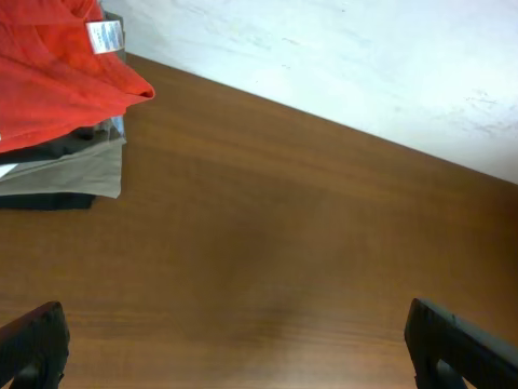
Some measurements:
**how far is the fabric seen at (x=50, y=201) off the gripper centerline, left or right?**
left: 9.4 in

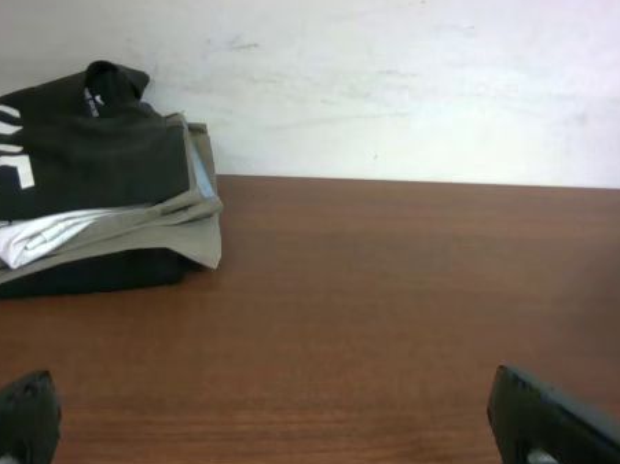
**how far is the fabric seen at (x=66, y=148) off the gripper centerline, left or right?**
left: 7.9 in

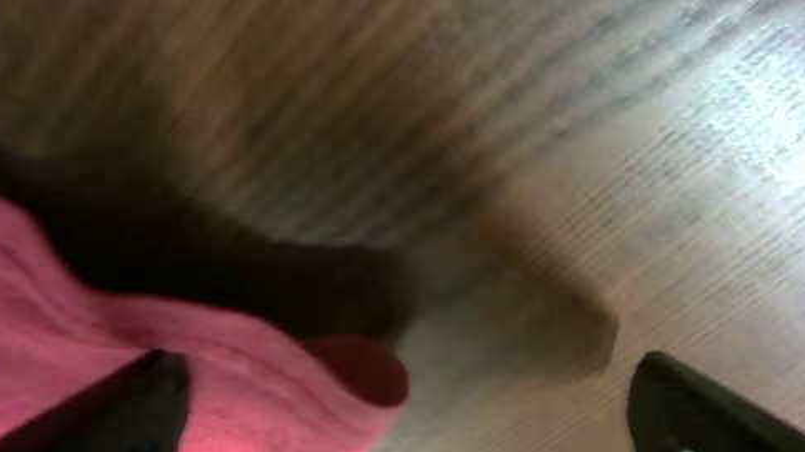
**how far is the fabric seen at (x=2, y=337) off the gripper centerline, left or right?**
left: 2.4 in

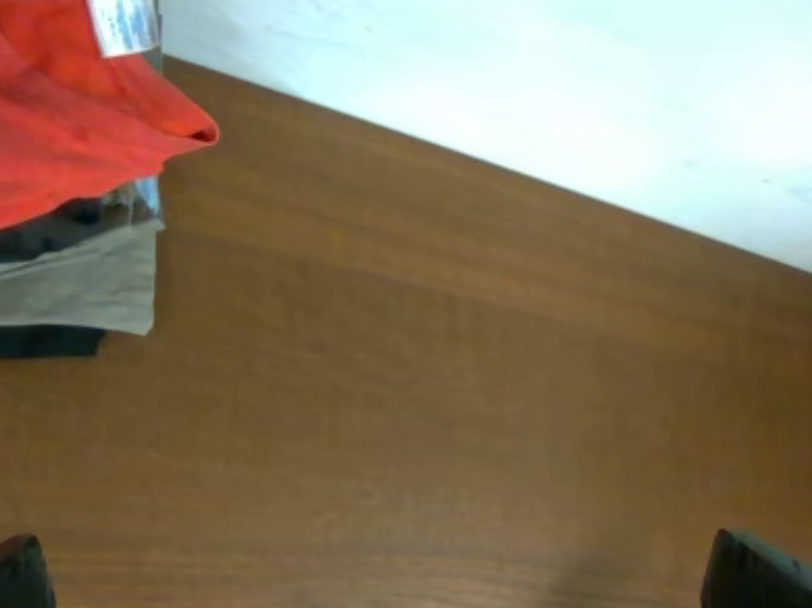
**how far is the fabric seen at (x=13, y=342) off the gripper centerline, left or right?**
left: 9.5 in

